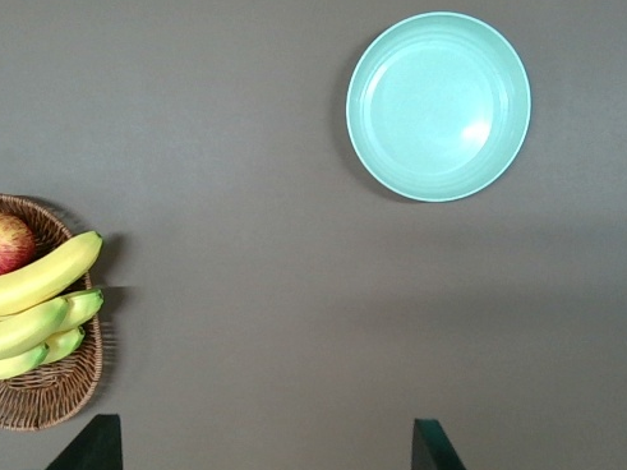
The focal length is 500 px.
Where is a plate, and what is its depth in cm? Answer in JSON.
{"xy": [438, 100], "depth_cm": 54.8}
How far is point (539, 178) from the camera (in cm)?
56.2
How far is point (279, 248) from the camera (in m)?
0.578
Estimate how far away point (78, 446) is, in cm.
12.7
